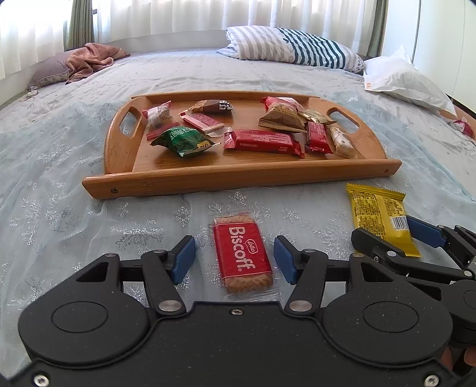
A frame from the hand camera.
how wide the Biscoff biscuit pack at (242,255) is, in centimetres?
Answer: Around 3.4 centimetres
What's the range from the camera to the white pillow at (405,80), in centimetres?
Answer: Around 70.6 centimetres
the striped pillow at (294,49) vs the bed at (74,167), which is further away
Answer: The striped pillow
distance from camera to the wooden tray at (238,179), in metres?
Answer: Around 0.204 metres
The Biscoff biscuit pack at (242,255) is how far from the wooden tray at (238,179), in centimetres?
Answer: Around 7.9 centimetres
